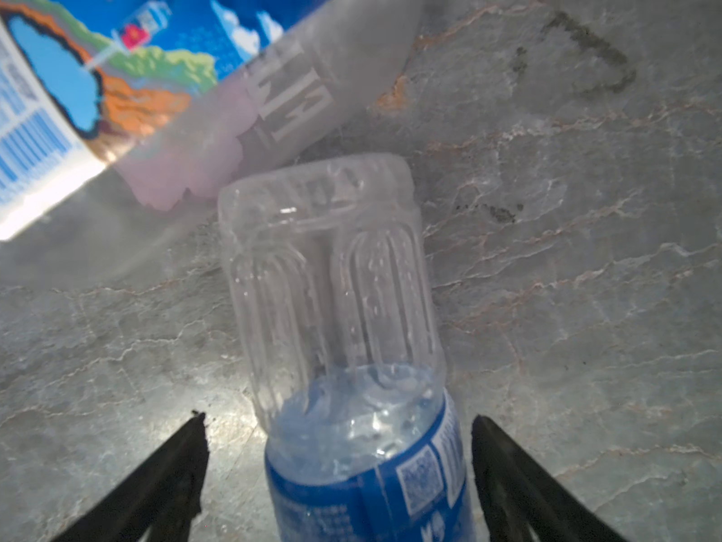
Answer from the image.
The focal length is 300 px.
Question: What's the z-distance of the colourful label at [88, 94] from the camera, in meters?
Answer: 0.058 m

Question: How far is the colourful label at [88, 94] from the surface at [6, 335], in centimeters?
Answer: 14.3 cm

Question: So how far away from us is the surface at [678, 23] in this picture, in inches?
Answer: 5.1 in

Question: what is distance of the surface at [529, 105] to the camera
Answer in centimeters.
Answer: 12.9 cm

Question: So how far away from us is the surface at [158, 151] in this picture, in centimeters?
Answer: 6.6 cm

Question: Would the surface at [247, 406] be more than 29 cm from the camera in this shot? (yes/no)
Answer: no

